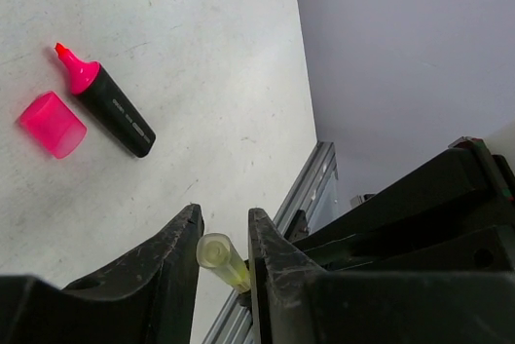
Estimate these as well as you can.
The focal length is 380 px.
What is the length of the black-barrelled highlighter at [99, 94] at its widest or tallest, whichever is longer?
A) 47 mm
B) 97 mm
C) 23 mm
=> B
Ignore everything else; how wide is the black-barrelled highlighter at [99, 94]?
A) 25 mm
B) 45 mm
=> A
Looking at the pink cap at [49, 120], how wide is it?
A) 33 mm
B) 49 mm
C) 74 mm
D) 22 mm
=> A
